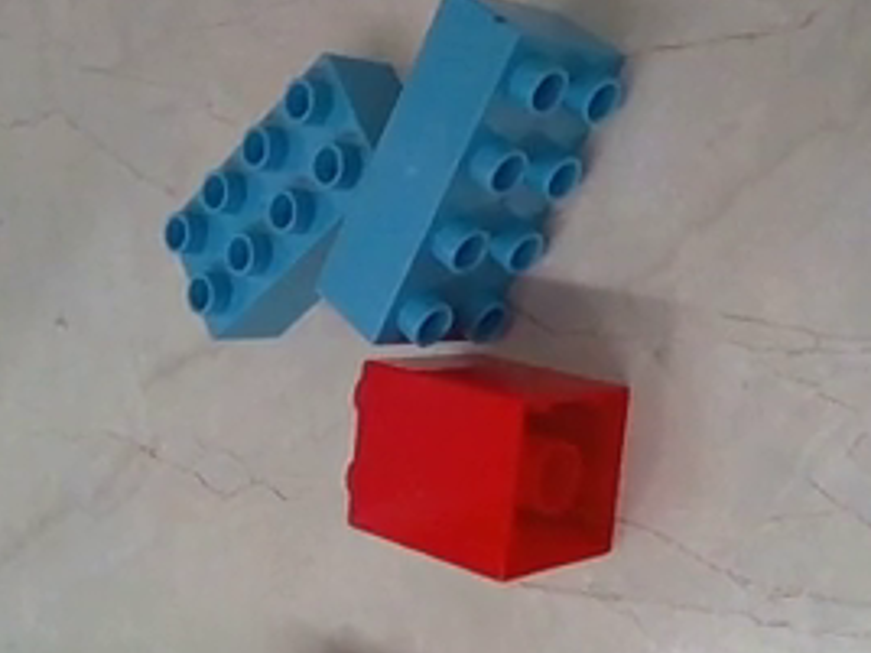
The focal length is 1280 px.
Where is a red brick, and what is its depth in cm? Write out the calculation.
Location: (482, 462)
Edge pixels: (354, 453), (619, 483)
Size in the image = √((619 − 354)² + (483 − 453)²) = 267 px
Real size ≈ 4.9 cm
Distance = focal length × real size ÷ size in the image = 1280 × 4.9 ÷ 267 = 23.5 cm
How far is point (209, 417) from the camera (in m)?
0.316
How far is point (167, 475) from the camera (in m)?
0.328
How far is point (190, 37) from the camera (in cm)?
32.0
